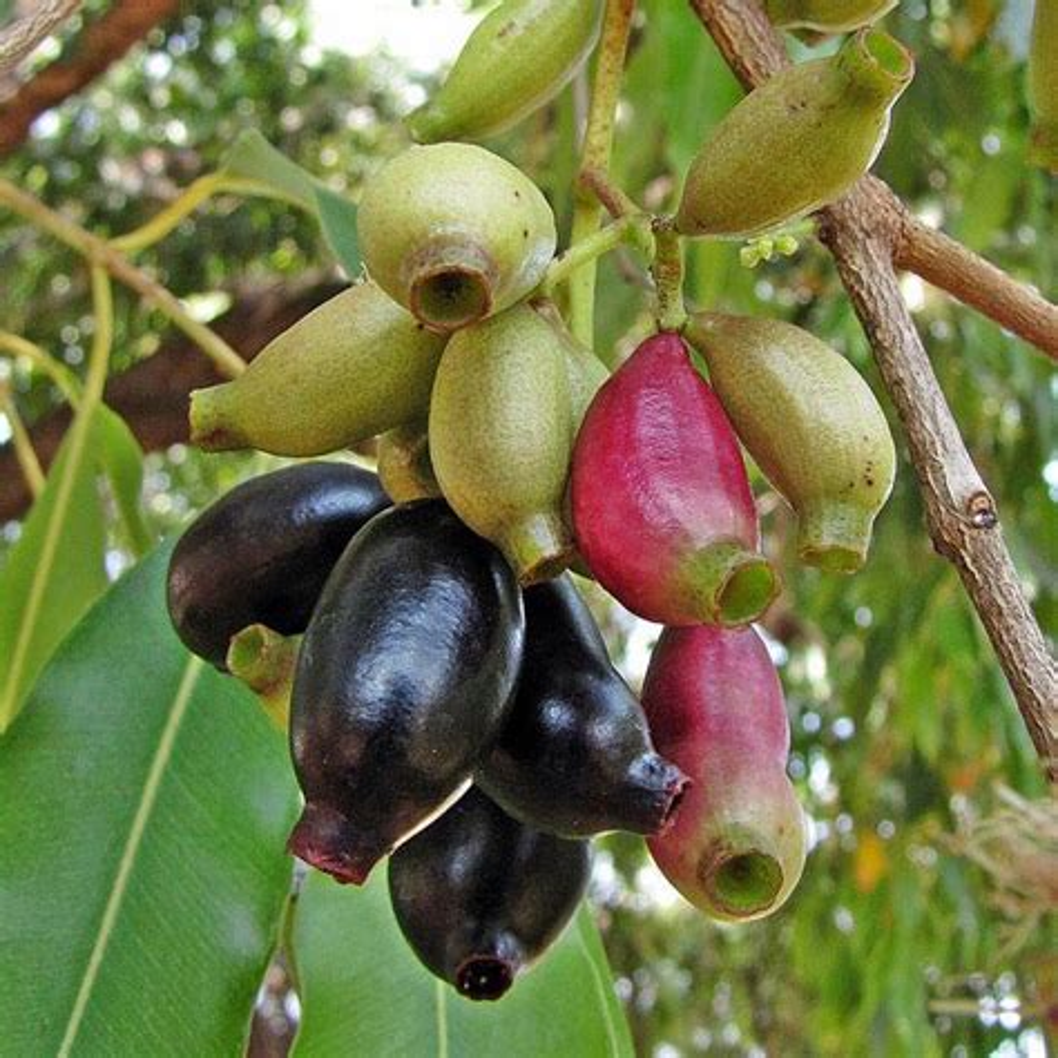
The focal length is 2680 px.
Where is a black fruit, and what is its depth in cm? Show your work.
Pixel: (398, 684)
Endpoints: (340, 880), (451, 514)
Size in pixels = √((451 - 340)² + (880 - 514)²) = 382 px
Physical size ≈ 2.5 cm
Depth = focal length × physical size / size in pixels = 2680 × 2.5 / 382 = 17.5 cm
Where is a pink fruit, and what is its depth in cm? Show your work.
Pixel: (726, 771)
Endpoints: (704, 628), (746, 920)
Size in pixels = √((746 - 704)² + (920 - 628)²) = 295 px
Physical size ≈ 2.1 cm
Depth = focal length × physical size / size in pixels = 2680 × 2.1 / 295 = 19.1 cm
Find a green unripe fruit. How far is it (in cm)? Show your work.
Pixel: (507, 438)
Endpoints: (494, 318), (523, 583)
Size in pixels = √((523 - 494)² + (583 - 318)²) = 267 px
Physical size ≈ 1.8 cm
Depth = focal length × physical size / size in pixels = 2680 × 1.8 / 267 = 18.1 cm
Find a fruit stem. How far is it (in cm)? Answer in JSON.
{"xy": [668, 275], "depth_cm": 19.4}
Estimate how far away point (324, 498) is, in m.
0.20
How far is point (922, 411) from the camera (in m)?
0.19
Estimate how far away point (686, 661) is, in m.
0.19
